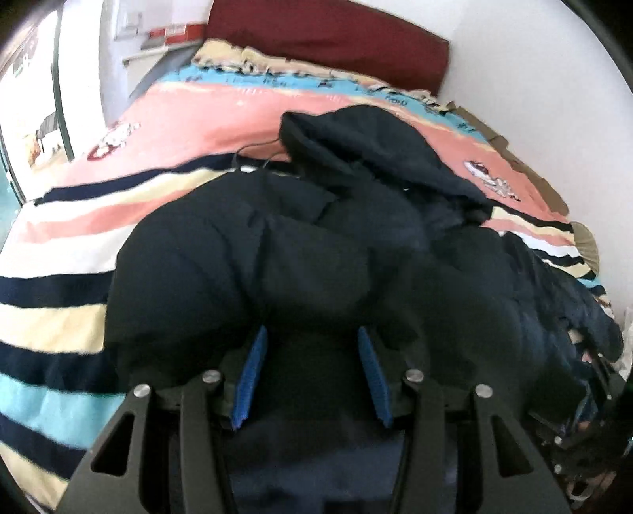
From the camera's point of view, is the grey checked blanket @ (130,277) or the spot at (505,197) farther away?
not in view

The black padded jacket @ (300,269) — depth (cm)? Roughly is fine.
around 13 cm

